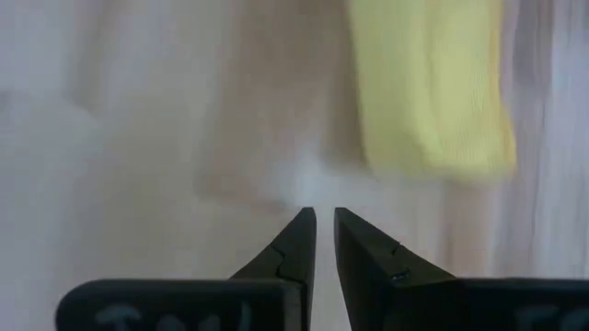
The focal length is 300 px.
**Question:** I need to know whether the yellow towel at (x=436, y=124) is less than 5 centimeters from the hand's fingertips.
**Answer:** No

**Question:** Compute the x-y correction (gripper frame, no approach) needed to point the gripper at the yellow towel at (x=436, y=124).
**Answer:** Right 5.5 centimeters / up 2.6 centimeters

